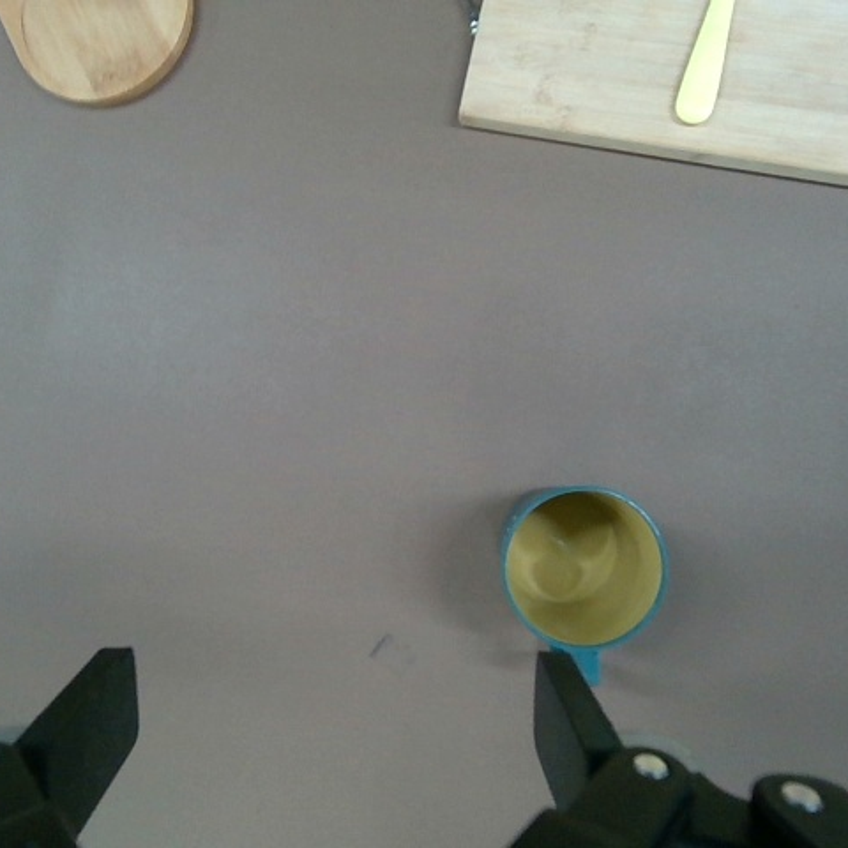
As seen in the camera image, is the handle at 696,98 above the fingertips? yes
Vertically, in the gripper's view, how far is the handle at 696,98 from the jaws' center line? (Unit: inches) 9.7 up
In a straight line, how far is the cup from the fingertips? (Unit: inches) 12.0
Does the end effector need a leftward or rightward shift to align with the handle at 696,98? right
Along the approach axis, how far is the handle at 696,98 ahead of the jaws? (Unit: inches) 11.0
